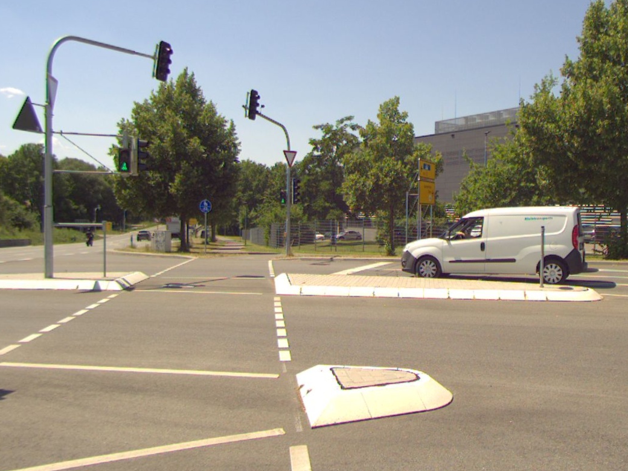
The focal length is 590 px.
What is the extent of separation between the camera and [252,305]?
10218 millimetres

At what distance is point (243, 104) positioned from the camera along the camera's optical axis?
73.8 feet

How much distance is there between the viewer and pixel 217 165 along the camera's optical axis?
38132 mm

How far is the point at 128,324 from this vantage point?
8.61 meters

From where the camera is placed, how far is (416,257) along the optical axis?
15.3 meters

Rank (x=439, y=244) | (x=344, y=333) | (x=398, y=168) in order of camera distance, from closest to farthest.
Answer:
(x=344, y=333)
(x=439, y=244)
(x=398, y=168)

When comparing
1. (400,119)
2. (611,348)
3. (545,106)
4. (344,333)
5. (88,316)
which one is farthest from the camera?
(400,119)

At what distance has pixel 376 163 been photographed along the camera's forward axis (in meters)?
28.1

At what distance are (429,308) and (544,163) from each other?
1463 cm

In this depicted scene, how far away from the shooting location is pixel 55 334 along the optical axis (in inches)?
306

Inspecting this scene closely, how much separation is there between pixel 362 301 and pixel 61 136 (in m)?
8.11

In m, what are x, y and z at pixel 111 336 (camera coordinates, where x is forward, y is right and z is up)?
(7.77, -2.54, -1.22)

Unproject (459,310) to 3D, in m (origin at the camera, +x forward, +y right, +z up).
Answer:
(9.65, 2.41, -1.18)

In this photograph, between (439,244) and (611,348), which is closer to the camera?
(611,348)

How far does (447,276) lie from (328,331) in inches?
242

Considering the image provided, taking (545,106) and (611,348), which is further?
(545,106)

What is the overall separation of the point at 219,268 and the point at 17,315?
8486mm

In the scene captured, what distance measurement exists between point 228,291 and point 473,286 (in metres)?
4.91

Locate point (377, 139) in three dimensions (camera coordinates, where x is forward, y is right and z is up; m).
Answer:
(28.25, 3.04, 4.42)

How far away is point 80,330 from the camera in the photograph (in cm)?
819

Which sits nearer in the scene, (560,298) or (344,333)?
(344,333)

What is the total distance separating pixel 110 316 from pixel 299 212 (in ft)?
152

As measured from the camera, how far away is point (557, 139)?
21.2 metres
